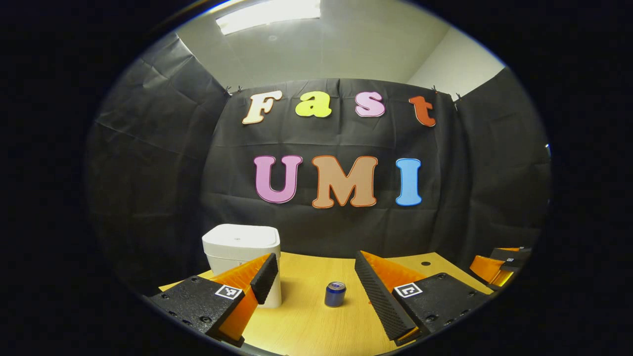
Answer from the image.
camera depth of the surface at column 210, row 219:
0.860 meters
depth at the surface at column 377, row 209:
0.764 meters
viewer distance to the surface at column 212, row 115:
0.857 meters
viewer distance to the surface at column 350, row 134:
0.806 meters
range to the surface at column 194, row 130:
0.699 meters
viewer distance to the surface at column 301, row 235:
0.810 meters
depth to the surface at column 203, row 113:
0.738 meters
